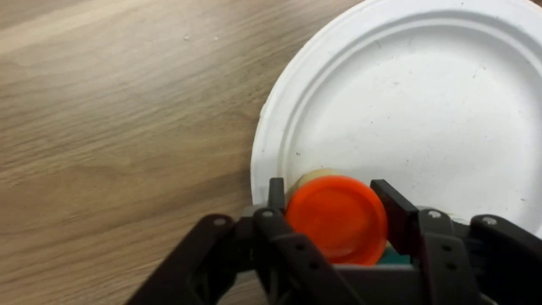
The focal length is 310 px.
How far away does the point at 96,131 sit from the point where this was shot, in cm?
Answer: 19.2 cm.
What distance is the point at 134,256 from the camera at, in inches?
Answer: 8.1 in.
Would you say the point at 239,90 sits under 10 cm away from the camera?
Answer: No.
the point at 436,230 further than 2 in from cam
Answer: Yes.
